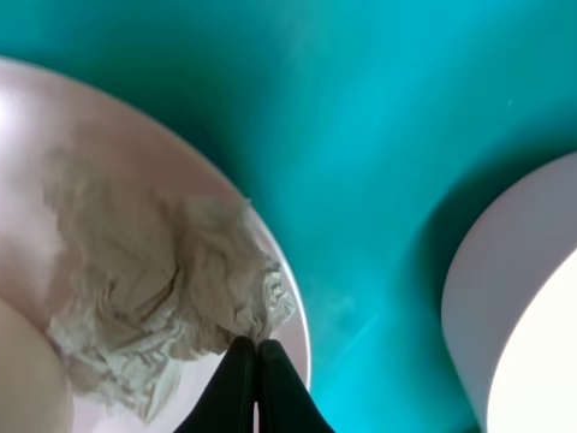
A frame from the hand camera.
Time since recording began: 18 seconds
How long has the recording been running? 18 seconds
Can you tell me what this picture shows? A close view from above of a pale round dish with a crumpled beige piece of paper or cloth on it, a white rounded object to the right, a teal surface beneath, and dark gripper tips at the bottom edge.
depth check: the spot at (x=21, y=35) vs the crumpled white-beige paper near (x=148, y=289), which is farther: Of the spot at (x=21, y=35) and the crumpled white-beige paper near (x=148, y=289), the one sitting further away is the crumpled white-beige paper near (x=148, y=289).
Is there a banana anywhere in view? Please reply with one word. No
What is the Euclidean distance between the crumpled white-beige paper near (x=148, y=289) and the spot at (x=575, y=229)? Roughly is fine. The segment joining the crumpled white-beige paper near (x=148, y=289) and the spot at (x=575, y=229) has a length of 11 cm.
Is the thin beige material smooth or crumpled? It is crumpled.
